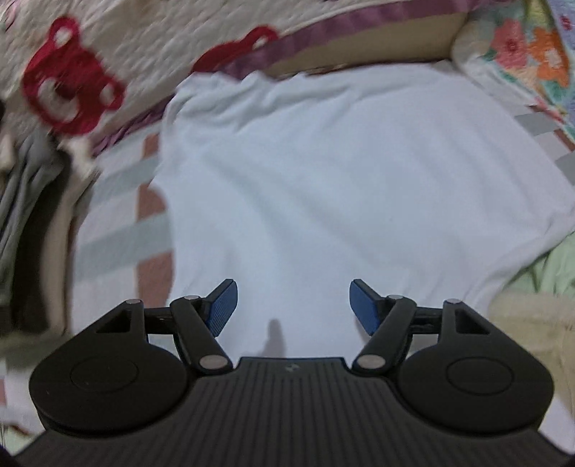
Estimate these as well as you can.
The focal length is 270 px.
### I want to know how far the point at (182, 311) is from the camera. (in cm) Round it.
8 cm or so.

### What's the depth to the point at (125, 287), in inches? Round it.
Maybe 11 in.

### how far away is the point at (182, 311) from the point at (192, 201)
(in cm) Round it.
Close to 26 cm.

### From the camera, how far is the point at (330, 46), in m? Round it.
0.45 m from the camera.

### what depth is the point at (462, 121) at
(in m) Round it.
About 0.38 m.

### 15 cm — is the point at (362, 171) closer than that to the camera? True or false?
false

